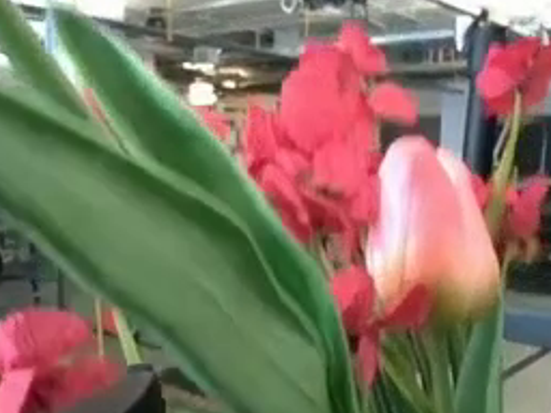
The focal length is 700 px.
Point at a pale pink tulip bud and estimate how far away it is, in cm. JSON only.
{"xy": [429, 229], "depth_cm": 15.5}
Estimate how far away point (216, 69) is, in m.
5.34
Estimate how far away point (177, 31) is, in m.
5.42
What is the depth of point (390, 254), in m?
0.16
